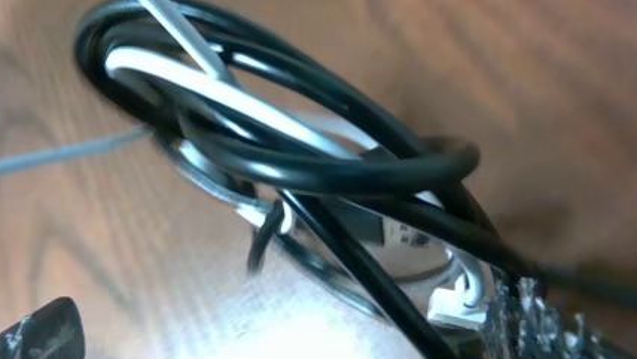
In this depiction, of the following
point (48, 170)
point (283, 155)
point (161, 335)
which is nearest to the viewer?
point (283, 155)

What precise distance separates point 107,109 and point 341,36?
0.513 feet

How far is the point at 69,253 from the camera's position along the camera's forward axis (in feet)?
0.881

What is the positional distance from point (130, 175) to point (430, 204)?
0.214 meters

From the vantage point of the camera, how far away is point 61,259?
27.0 cm

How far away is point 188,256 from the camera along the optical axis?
232 millimetres

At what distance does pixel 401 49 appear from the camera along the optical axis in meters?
0.215

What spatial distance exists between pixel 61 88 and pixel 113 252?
0.139 metres

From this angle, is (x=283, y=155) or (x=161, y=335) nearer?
(x=283, y=155)

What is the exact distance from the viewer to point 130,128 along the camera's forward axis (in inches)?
10.88

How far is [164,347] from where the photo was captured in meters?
0.223

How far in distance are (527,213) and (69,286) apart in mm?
235

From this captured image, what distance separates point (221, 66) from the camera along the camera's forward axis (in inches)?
3.55

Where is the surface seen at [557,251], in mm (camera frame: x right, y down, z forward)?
(79, 24, 169)

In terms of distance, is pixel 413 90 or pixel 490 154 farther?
pixel 413 90

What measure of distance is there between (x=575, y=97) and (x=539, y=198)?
3.9cm

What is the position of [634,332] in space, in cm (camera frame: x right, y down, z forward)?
(9.4, 4.6, 15.5)

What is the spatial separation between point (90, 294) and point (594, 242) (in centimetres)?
23.4

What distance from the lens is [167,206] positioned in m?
0.246

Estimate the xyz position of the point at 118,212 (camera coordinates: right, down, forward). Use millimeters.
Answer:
(-112, 18, 261)

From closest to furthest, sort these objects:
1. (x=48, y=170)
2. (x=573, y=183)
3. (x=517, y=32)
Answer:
(x=573, y=183) < (x=517, y=32) < (x=48, y=170)

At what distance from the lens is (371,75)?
21.7 centimetres

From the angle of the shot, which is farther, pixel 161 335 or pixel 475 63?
pixel 161 335
